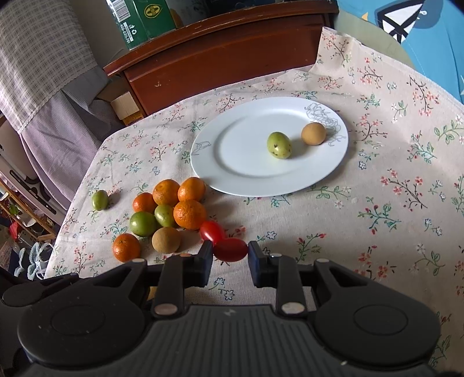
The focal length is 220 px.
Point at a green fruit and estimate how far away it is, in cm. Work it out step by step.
Pixel: (279, 144)
Endpoints: (266, 145), (291, 145)
Size in pixels = 291 − 266 = 25 px
Actual size ≈ 2.8 cm
Depth = focal length × actual size / size in pixels = 220 × 2.8 / 25 = 24.6 cm
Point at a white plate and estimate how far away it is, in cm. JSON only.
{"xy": [240, 162], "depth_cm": 26.1}
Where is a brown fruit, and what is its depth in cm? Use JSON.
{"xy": [313, 133], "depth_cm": 22.8}
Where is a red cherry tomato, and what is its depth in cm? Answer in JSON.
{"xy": [231, 250], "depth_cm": 13.8}
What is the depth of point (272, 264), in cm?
9.8
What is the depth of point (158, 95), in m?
0.424
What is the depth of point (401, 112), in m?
0.208
